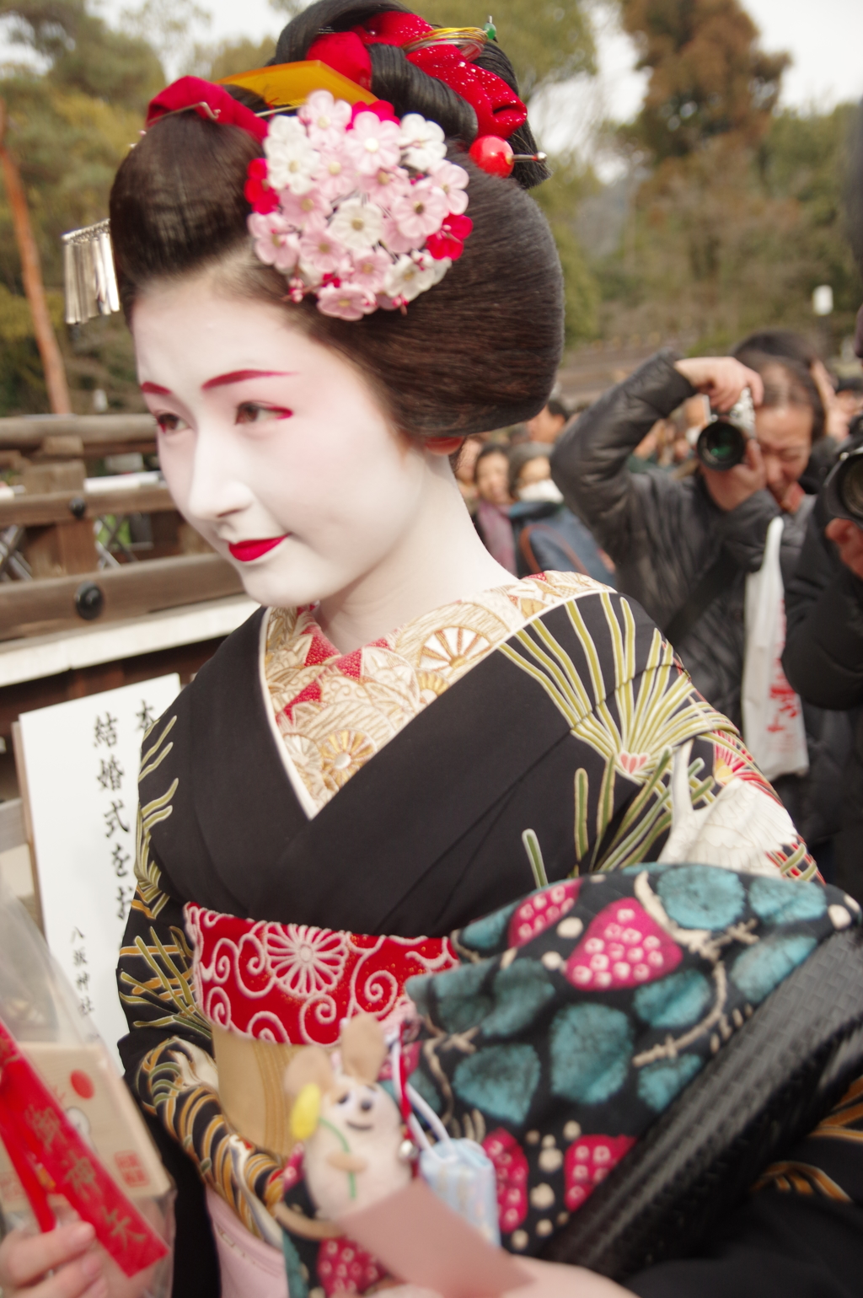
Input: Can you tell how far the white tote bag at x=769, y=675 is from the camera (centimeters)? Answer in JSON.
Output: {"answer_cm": 176.2}
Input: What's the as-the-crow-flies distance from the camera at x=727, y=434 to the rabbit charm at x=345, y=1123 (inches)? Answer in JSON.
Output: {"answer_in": 46.5}
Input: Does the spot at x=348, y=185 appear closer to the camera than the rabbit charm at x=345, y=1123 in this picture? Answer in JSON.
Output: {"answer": false}
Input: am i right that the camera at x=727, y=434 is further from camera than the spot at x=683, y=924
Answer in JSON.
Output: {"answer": true}
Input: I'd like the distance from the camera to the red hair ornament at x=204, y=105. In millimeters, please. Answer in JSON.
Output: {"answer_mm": 931}
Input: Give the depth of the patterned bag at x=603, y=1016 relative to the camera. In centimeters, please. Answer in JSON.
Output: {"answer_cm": 76.3}
